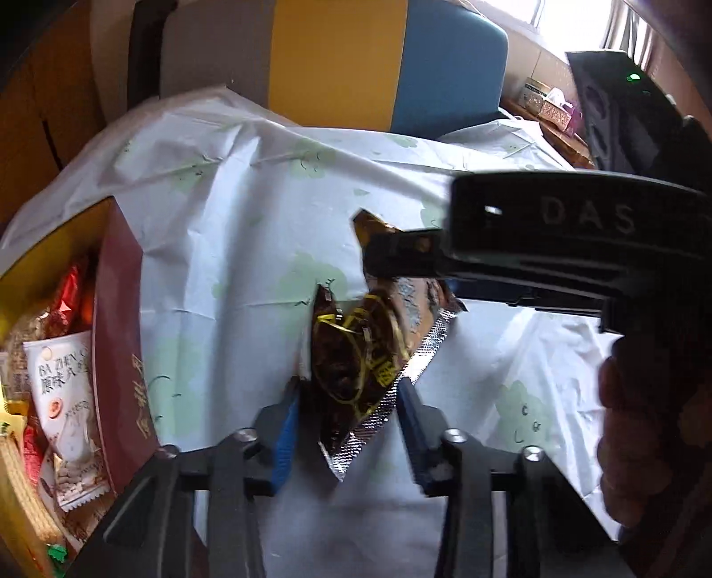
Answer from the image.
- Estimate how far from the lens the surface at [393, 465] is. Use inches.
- Roughly 4.5 inches.
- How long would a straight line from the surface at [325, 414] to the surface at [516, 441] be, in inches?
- It comes to 4.5 inches.
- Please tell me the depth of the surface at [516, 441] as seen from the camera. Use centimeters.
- About 12.6 centimeters from the camera.
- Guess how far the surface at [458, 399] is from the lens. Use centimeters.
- About 13.6 centimeters from the camera.
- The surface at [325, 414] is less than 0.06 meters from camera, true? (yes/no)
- no
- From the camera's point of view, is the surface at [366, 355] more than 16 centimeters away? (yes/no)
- no
